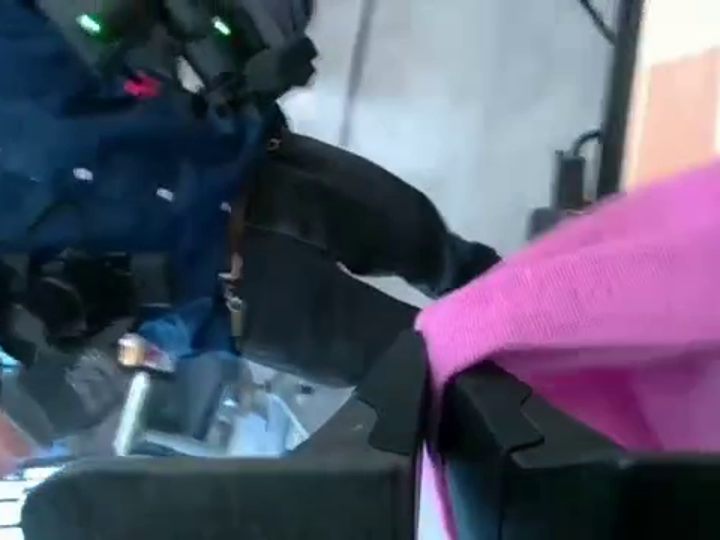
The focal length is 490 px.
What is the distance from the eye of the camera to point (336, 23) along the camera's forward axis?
2694 mm

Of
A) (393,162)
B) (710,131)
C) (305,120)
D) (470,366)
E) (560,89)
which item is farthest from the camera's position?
(305,120)

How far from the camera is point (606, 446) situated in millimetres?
59

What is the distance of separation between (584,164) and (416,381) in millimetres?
276

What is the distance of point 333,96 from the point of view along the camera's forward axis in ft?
8.395

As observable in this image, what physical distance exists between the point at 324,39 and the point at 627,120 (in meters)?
2.810

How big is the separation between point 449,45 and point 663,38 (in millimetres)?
1644

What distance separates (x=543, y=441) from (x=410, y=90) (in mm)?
2026

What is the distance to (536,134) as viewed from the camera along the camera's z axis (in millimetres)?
1355

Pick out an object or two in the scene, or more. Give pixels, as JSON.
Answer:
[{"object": "napkin", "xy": [470, 324]}]

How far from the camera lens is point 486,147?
1.511 meters

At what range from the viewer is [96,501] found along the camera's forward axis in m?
0.036

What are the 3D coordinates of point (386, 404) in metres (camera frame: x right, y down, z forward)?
(0.004, 0.019, 0.070)

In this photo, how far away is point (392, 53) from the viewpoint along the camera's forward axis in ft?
6.956

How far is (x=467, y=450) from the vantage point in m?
0.079

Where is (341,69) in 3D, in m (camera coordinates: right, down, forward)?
(-0.093, -1.035, 2.526)

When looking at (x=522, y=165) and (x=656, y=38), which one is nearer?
(x=656, y=38)
